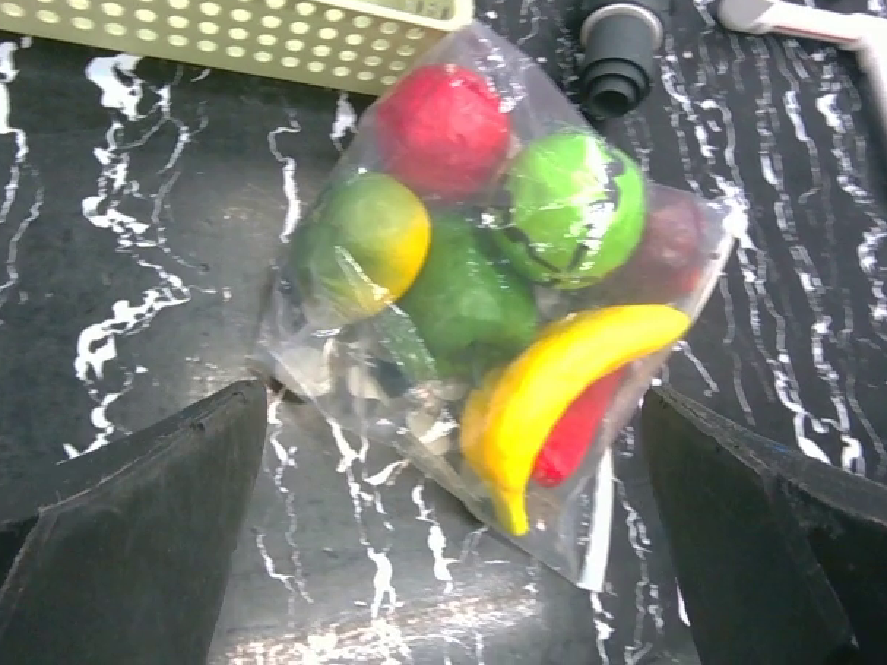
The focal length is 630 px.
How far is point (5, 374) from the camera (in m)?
0.286
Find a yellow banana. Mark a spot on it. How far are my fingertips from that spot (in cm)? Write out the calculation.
Where the fingertips would meet: pixel (450, 395), depth ~ 14.9 cm
Yellow banana: pixel (598, 339), depth ~ 33.3 cm
Forward = object depth - fingertip depth = 33.3 - 14.9 = 18.4 cm
Right of the fingertips ~ 7.5 cm
Down from the fingertips ~ -0.7 cm
Total distance = sqrt(forward**2 + right**2 + down**2) = sqrt(18.4**2 + 7.5**2 + (-0.7)**2) = 19.9 cm
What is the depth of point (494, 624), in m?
0.347
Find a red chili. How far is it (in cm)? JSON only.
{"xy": [573, 434], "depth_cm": 34.8}
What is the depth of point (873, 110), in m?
0.635
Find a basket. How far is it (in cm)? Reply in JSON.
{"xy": [328, 25], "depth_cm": 33.3}
